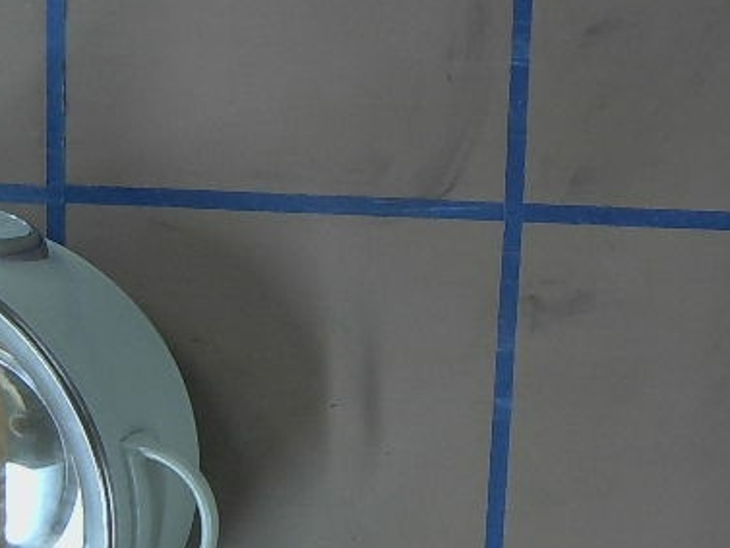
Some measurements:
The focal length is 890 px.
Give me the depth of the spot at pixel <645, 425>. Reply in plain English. Looking through the camera, the spot at pixel <645, 425> is about 46.9 centimetres away.
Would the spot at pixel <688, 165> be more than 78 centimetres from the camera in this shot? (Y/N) N
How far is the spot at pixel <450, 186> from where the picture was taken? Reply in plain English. The scene depth at the spot at pixel <450, 186> is 47.3 centimetres.
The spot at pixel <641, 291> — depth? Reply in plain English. The z-distance from the camera to the spot at pixel <641, 291> is 46.5 centimetres.
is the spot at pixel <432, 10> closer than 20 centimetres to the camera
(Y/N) N
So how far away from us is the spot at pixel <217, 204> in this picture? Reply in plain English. The spot at pixel <217, 204> lies at roughly 48.6 centimetres from the camera.
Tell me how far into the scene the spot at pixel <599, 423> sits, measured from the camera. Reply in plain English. In this image, the depth of the spot at pixel <599, 423> is roughly 47.2 centimetres.
